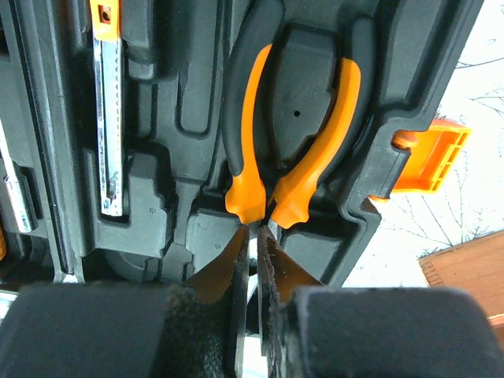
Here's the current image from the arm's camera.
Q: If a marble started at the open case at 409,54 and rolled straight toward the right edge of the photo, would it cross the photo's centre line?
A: no
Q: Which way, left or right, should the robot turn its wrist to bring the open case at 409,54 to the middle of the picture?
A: right
